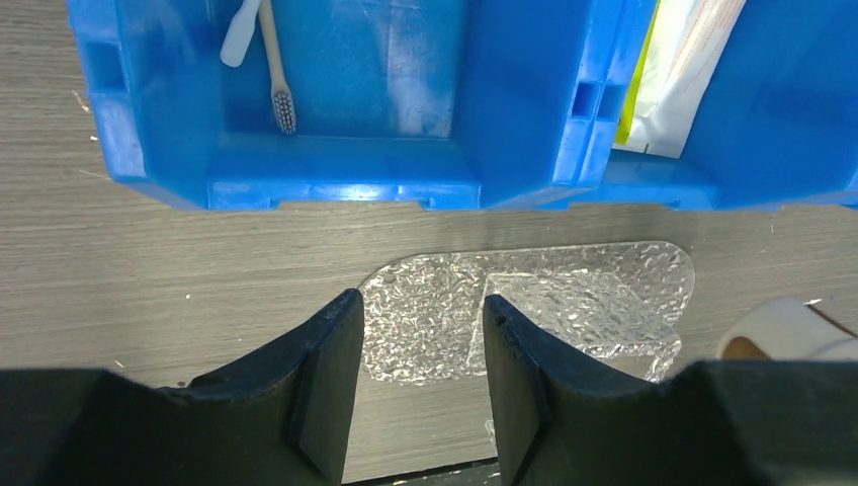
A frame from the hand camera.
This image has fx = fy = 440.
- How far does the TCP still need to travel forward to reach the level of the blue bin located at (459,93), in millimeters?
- about 140 mm
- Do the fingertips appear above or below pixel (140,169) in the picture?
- below
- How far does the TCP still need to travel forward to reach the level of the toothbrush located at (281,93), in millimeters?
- about 115 mm
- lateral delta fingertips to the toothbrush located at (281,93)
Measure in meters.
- 0.071 m left
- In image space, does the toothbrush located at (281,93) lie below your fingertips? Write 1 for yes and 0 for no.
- 0
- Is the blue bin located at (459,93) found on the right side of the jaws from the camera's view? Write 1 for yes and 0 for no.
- 1
